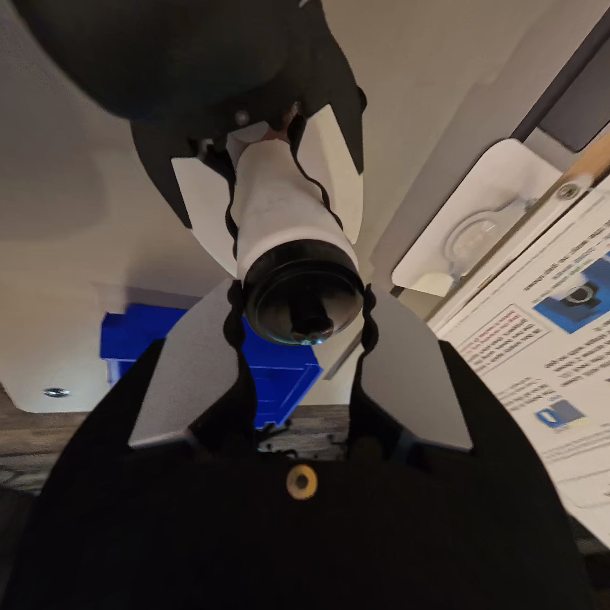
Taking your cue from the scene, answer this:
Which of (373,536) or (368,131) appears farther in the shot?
(368,131)

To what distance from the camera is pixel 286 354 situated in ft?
1.261

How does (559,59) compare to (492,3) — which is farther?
(559,59)

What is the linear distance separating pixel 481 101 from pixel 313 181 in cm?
25.5

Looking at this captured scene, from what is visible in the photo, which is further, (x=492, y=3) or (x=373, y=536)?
(x=492, y=3)

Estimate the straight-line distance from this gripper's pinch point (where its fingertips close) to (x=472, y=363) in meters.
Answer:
0.267

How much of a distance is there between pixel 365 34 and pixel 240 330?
27.3cm

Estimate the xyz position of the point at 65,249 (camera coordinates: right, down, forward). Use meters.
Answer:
(-0.270, -0.063, 0.288)

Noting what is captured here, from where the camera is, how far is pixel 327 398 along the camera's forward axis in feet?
2.319

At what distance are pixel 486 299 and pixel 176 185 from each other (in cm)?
30.1

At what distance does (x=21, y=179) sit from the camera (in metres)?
0.237

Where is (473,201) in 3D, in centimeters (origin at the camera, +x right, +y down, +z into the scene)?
(22.8, -14.0, 34.7)

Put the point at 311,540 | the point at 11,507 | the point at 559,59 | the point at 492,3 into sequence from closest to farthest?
the point at 311,540
the point at 492,3
the point at 559,59
the point at 11,507

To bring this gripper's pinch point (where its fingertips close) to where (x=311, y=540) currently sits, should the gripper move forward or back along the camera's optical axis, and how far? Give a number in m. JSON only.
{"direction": "back", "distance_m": 0.101}

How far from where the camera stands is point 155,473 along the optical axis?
0.053 m

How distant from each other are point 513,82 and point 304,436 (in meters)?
3.111

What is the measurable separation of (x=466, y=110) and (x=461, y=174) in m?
0.071

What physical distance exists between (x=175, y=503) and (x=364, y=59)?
1.044ft

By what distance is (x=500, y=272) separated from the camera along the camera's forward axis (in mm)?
258

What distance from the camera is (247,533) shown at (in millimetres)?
43

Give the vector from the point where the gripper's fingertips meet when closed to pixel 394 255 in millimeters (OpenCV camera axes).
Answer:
(137, -65, 249)

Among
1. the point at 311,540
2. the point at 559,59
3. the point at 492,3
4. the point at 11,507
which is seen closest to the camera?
the point at 311,540

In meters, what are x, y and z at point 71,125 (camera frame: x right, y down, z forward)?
(-0.199, -0.153, 0.218)

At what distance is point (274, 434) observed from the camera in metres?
2.295

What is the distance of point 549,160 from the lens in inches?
12.95

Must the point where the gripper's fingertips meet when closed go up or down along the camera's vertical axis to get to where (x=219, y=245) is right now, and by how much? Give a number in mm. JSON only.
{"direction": "up", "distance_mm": 29}

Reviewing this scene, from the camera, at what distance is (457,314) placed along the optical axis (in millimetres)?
295
